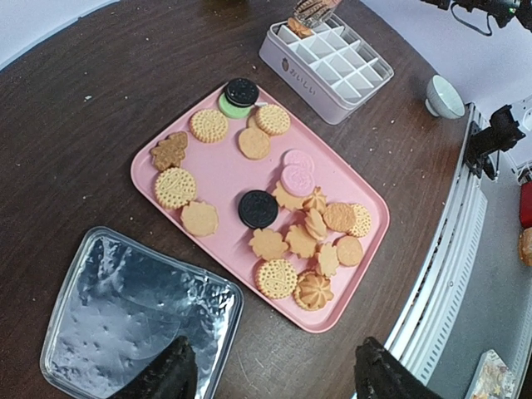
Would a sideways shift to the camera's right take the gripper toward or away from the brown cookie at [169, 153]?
away from
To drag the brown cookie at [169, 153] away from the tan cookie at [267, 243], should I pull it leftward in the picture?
yes
